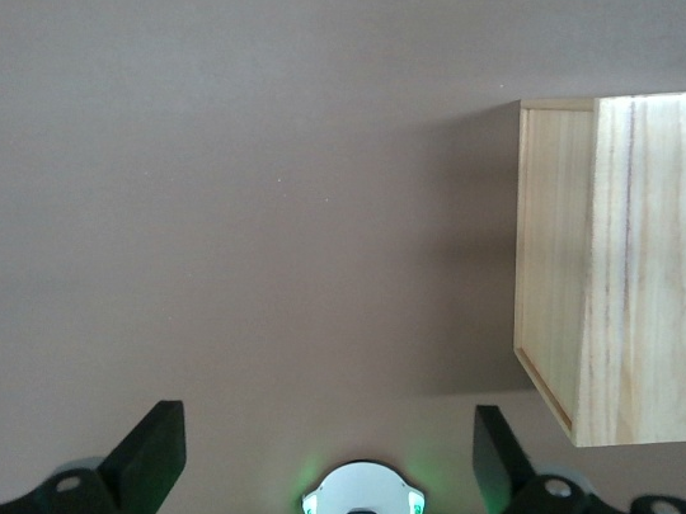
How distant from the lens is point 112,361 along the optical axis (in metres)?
0.72

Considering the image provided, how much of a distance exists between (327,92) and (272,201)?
0.507ft

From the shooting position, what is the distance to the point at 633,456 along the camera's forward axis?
73.8 cm

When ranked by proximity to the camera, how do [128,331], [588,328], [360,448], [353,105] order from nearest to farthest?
[588,328], [353,105], [128,331], [360,448]

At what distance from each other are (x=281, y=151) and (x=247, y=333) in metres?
0.26

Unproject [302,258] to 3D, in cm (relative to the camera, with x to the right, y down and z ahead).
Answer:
(-5.3, 0.1, 66.6)

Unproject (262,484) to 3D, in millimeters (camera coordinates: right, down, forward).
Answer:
(-126, 355, 778)

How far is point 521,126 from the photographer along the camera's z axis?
59.7 centimetres

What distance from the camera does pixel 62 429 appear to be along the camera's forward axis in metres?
0.76

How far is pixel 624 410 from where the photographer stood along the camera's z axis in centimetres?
48.0

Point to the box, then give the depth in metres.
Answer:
[662,268], 0.436 metres

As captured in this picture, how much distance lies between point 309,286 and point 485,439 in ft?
1.79

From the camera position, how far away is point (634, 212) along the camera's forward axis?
42.1 cm

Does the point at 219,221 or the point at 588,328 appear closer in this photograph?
the point at 588,328

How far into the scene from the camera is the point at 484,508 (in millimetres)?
778

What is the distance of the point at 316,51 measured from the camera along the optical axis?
58.7 cm

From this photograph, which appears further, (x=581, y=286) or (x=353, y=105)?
(x=353, y=105)

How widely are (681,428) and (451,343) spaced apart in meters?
0.29
